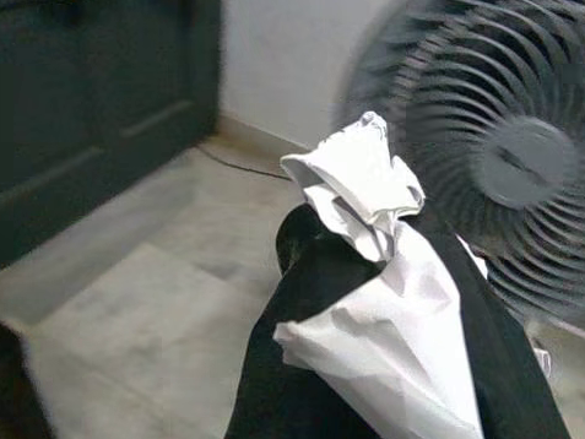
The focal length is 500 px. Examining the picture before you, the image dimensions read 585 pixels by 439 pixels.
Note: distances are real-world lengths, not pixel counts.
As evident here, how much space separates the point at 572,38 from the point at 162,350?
851 mm

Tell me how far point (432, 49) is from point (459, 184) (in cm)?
9.5

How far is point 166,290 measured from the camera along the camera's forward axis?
3.424 feet

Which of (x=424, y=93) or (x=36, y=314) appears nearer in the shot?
(x=424, y=93)

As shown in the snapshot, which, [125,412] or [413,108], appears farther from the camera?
[125,412]

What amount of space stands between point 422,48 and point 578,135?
0.111 meters

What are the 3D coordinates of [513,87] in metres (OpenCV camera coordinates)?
(0.139, -0.083, 0.303)

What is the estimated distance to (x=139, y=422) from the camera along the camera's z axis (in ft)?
2.814

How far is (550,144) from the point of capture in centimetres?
30.1

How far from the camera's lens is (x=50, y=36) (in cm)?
92.0

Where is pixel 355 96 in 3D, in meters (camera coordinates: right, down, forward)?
(0.042, -0.083, 0.333)

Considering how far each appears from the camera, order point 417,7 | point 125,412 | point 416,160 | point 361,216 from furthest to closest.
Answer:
point 125,412 → point 416,160 → point 417,7 → point 361,216

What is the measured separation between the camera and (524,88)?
0.988ft

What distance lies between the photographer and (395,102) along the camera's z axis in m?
0.334

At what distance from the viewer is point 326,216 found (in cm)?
7.0

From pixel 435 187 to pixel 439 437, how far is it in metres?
0.307

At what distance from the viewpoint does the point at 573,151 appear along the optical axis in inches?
11.84

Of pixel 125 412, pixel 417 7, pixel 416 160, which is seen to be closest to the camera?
pixel 417 7

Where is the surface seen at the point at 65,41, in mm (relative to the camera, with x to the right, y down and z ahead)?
(-422, -333, 949)

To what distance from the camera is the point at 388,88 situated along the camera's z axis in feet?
1.080

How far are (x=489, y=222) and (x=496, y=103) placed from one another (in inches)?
3.37

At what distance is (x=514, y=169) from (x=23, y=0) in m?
0.873

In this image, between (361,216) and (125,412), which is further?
(125,412)
